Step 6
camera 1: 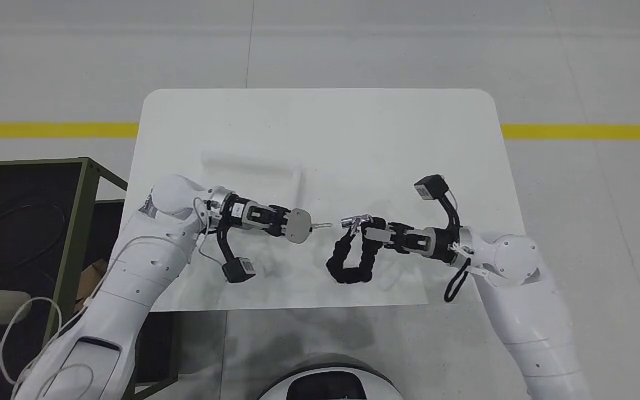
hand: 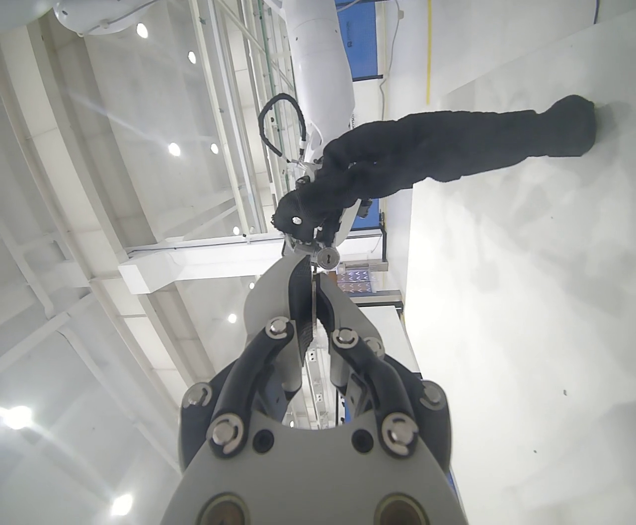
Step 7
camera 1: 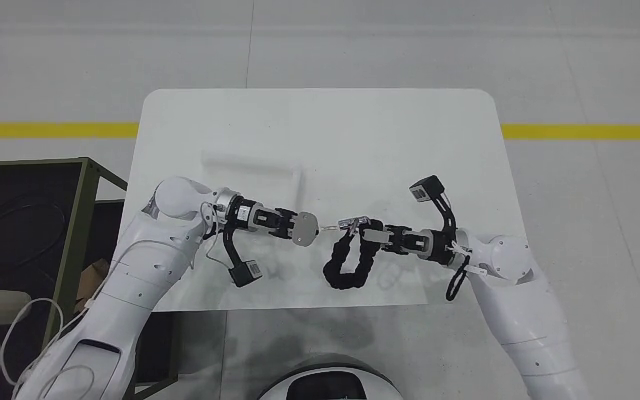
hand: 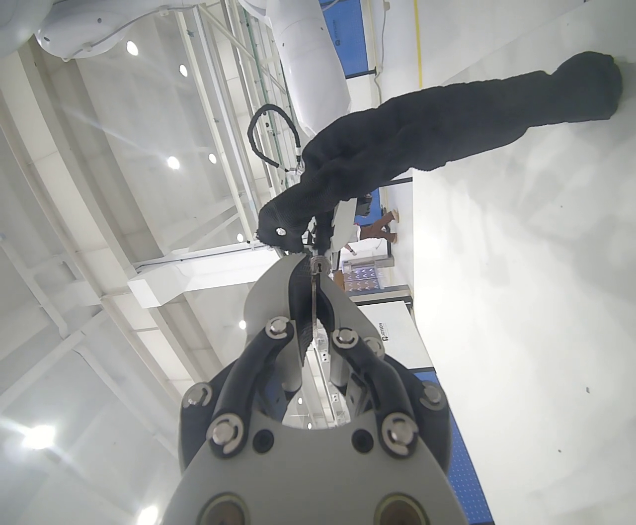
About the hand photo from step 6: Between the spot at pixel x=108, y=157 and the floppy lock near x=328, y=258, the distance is 5.21 metres.
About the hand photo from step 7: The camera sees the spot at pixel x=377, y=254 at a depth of 4.86 metres.
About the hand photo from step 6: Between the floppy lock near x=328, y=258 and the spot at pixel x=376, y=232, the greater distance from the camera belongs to the spot at pixel x=376, y=232.
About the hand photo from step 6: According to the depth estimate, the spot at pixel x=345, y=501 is 0.05 metres from the camera.
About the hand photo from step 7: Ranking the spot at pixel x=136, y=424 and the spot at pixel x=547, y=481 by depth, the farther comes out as the spot at pixel x=136, y=424.
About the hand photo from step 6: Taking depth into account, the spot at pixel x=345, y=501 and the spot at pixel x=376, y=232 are 4.88 metres apart.
